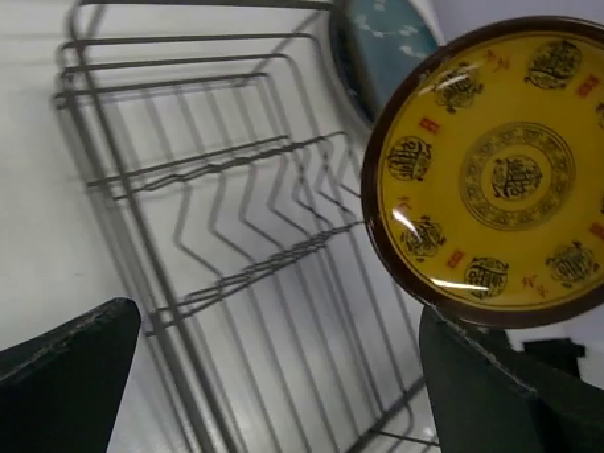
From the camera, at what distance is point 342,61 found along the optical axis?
546 millimetres

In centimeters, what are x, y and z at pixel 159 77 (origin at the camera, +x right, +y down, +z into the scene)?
(-11.7, -12.2, 42.9)

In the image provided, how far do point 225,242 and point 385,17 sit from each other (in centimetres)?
37.5

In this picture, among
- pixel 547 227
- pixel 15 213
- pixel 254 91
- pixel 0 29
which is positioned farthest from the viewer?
pixel 254 91

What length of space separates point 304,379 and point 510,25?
1.081 feet

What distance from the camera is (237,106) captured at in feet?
1.588

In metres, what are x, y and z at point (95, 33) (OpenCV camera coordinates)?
(-0.157, -0.146, 0.399)

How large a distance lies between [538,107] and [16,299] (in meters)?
0.311

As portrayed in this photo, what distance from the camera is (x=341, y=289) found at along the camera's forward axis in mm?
521

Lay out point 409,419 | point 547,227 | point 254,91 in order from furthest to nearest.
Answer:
point 409,419 > point 254,91 > point 547,227

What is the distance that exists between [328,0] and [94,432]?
610 mm

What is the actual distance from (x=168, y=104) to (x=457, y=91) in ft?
0.851

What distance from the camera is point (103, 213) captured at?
1.201 feet

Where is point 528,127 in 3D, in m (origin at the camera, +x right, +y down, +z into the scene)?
(0.108, -0.047, 0.252)

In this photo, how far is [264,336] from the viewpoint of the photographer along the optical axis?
17.28 inches

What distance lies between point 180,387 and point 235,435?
0.063 metres

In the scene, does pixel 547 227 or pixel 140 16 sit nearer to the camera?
pixel 547 227

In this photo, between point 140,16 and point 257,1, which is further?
point 140,16

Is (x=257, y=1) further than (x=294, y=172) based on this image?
No

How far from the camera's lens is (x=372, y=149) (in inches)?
10.27

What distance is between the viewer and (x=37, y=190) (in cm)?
33.8

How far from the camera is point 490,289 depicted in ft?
0.879

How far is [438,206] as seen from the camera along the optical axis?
267 mm
